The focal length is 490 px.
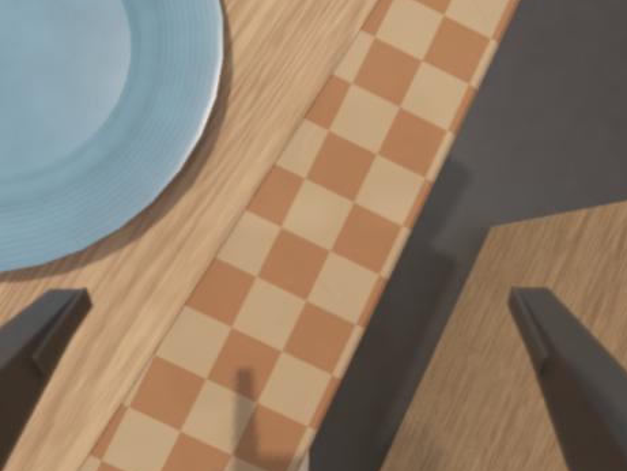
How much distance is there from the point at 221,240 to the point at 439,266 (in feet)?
3.091

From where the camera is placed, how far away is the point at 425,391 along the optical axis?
1.041m

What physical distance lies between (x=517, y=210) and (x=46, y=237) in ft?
3.537

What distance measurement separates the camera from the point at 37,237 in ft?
0.732

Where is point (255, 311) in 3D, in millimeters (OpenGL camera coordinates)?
(-27, -36, -235)

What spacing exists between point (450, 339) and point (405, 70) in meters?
0.885

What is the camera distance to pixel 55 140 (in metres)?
0.235

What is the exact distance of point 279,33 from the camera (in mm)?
241

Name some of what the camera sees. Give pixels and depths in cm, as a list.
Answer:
- plate [51,115]: 23.5 cm

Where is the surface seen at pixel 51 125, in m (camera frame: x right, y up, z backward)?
(-0.121, 0.051, -0.235)

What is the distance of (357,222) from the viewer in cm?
23.7

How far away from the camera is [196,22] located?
0.228 metres

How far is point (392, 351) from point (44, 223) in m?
0.968

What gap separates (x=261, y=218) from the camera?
237 mm

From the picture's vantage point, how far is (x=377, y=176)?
238 millimetres
